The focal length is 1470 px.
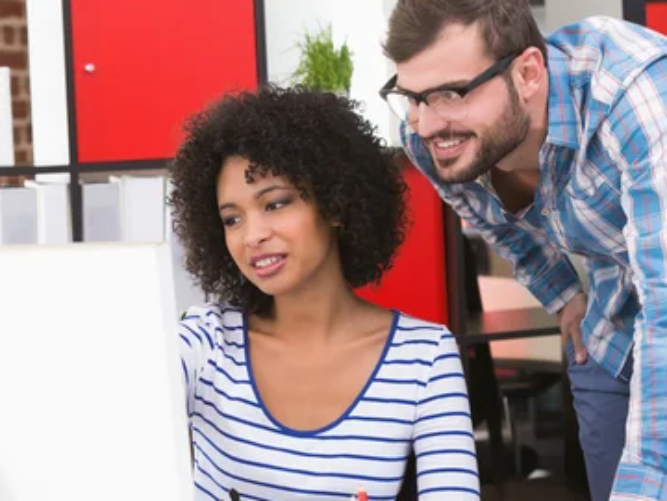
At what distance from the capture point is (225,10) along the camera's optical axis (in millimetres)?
3119

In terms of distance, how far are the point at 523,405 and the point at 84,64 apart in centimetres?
182

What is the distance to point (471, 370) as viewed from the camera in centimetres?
352

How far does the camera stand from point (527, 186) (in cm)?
216

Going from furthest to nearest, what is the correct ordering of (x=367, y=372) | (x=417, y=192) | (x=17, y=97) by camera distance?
(x=17, y=97) > (x=417, y=192) > (x=367, y=372)

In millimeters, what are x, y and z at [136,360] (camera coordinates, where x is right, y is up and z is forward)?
(-155, -87, 1154)

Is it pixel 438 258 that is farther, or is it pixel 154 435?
pixel 438 258

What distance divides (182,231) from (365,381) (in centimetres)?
42

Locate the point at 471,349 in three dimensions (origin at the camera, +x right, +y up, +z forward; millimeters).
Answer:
(331, -238, 3534)

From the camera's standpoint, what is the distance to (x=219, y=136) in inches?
83.6

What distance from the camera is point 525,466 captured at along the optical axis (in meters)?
3.79

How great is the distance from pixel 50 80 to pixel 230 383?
4.50 feet

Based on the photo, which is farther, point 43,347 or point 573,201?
point 573,201

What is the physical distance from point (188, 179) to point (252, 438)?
1.42 feet

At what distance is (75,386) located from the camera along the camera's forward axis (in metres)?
1.17

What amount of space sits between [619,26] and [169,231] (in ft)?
4.68

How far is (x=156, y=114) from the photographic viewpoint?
3.13 metres

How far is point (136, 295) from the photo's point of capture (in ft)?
3.76

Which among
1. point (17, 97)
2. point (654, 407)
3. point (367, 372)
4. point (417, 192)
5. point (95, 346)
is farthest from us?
point (17, 97)

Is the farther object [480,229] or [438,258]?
[438,258]

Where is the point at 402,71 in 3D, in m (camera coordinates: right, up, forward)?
(0.09, 0.22, 1.83)

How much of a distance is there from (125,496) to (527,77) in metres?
0.88

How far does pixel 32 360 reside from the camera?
1.17 m
